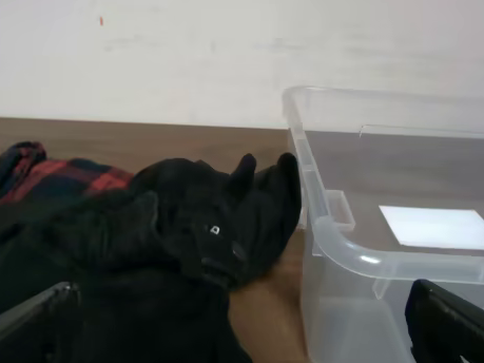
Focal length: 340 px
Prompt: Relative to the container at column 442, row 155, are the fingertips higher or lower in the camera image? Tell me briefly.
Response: The fingertips are lower in the camera image.

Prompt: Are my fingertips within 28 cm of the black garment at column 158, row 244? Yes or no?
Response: Yes.

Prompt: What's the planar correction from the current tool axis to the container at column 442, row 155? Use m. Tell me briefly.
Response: Move 0.257 m right and 0.090 m down.

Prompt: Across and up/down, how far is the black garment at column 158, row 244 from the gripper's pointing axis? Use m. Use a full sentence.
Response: It's 0.055 m left and 0.076 m down in the gripper's frame.

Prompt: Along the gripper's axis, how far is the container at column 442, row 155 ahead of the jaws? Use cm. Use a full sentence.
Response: In the pointing direction, the distance still to close between the jaws and the container at column 442, row 155 is 32.5 cm.

